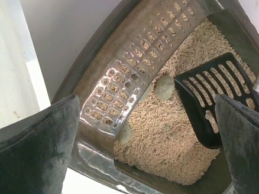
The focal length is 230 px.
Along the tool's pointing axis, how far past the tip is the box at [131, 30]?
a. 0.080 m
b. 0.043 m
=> a.
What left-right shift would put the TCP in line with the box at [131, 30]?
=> Left 0.014 m
